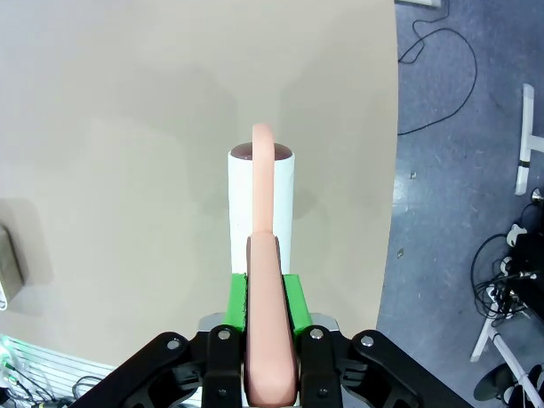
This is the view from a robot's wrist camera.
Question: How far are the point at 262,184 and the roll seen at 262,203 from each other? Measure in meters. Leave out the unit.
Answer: 0.010

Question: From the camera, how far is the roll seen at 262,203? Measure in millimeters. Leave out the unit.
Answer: 165

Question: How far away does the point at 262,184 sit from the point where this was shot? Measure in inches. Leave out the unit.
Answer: 6.5

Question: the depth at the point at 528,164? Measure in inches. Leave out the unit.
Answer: 39.0

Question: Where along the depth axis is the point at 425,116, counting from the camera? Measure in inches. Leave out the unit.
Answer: 39.5

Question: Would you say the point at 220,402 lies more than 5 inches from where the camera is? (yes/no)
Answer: no

